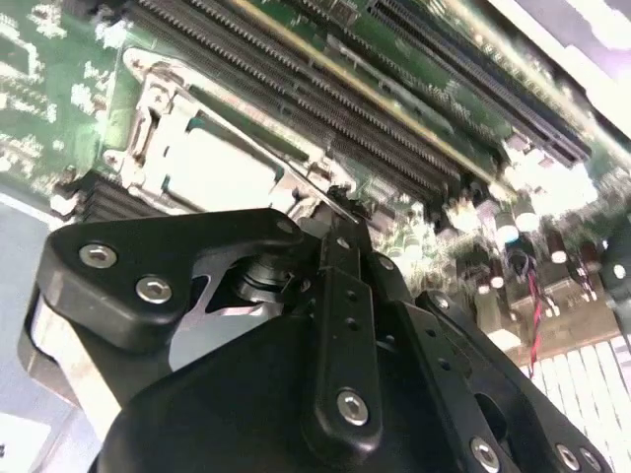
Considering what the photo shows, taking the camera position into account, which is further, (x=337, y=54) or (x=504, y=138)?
(x=504, y=138)

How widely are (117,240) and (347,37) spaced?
0.094m

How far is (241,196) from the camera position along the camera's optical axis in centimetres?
17.5

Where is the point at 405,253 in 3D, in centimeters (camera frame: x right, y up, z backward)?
(4.3, -0.9, -18.4)

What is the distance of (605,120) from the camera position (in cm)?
6.1

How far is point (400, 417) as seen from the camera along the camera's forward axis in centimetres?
7.2

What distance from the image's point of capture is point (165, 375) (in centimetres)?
6.8

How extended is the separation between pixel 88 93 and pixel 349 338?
0.491 ft

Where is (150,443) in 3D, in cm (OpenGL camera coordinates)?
(-2.1, -2.7, -5.1)

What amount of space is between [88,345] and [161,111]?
0.112m

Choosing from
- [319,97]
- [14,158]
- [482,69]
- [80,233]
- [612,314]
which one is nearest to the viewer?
[80,233]

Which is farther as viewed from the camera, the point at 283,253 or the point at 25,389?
the point at 25,389

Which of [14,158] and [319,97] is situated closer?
[319,97]

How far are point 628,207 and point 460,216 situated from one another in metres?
0.069

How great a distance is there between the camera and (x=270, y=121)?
15.1 centimetres

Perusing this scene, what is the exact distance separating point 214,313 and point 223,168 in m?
0.082

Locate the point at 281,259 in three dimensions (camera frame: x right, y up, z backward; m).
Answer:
(-0.009, -0.007, -0.111)

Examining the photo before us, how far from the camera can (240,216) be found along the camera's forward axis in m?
0.108

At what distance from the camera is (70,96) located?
0.161 meters

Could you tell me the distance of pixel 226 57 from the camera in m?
0.135

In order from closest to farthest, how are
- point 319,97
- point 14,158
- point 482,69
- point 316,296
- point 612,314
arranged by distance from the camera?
point 316,296
point 482,69
point 319,97
point 612,314
point 14,158

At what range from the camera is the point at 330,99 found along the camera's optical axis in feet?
0.458
